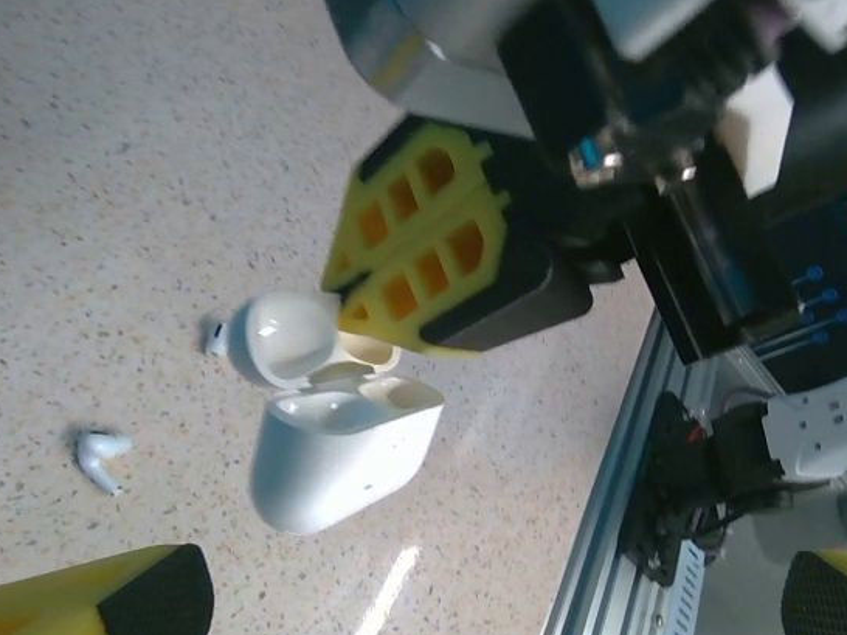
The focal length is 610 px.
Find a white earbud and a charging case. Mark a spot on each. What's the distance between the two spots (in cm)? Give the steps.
White earbud: at (95, 444), depth ~ 28.5 cm
Charging case: at (348, 429), depth ~ 13.0 cm
Gap in the image plane ~ 15.9 cm
Depth gap = 28.5 - 13.0 = 15.5 cm
Total distance = sqrt(gap in the image plane**2 + depth gap**2) = sqrt(15.9**2 + 15.5**2) = 22.2 cm
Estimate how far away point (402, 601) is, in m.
0.375
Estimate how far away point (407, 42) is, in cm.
6.2
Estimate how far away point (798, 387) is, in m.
0.835
